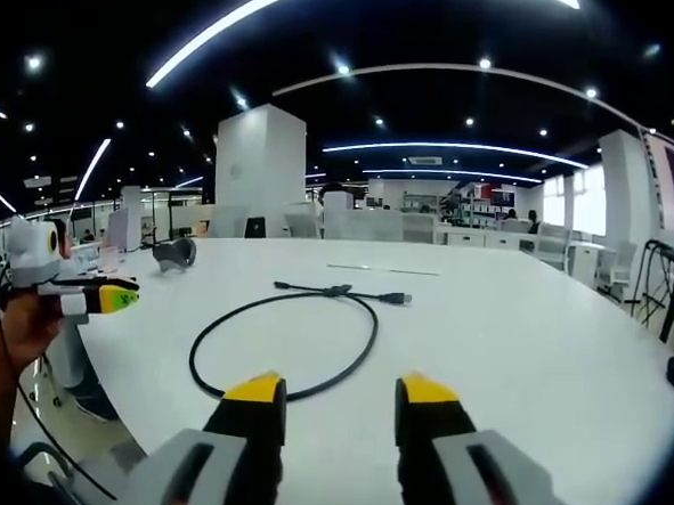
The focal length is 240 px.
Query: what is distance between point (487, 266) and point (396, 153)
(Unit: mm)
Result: 5619 mm
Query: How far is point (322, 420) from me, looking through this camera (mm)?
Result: 141 mm
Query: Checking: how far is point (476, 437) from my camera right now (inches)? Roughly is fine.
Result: 2 in
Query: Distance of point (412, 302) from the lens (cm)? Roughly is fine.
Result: 37 cm
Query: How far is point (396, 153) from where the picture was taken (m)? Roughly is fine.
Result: 5.55 m
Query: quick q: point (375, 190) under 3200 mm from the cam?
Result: Nope
